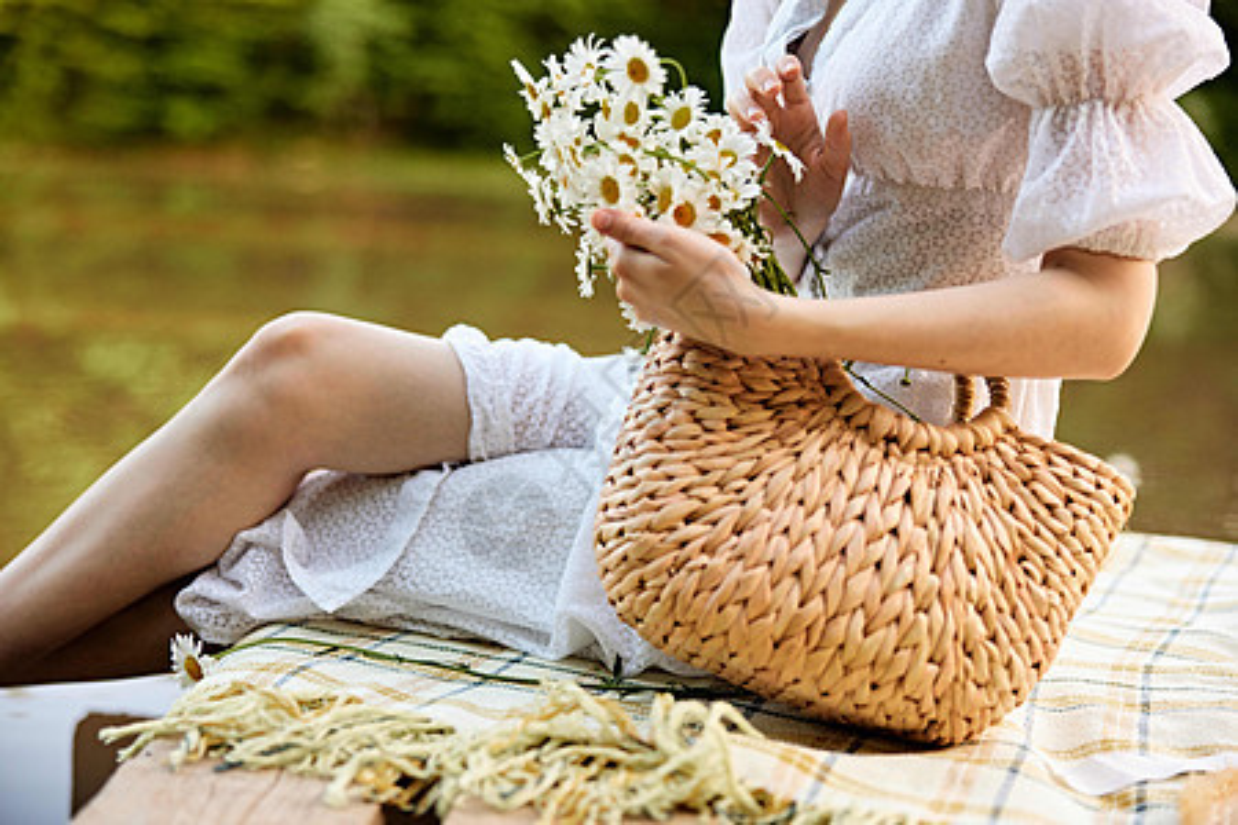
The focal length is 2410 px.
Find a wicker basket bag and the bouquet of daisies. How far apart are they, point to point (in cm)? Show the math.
Wicker basket bag: at (845, 540), depth ≈ 172.6 cm
Bouquet of daisies: at (642, 155), depth ≈ 173.9 cm
Offset in the image plane ≈ 31.3 cm
Depth offset = 173.9 - 172.6 = 1.3 cm
Straight-line distance = sqrt(offset in the image plane^2 + depth offset^2) = sqrt(31.3^2 + 1.3^2) = 31.3 cm
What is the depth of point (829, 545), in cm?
172.3
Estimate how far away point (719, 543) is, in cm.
172.2
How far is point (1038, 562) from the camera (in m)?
1.795
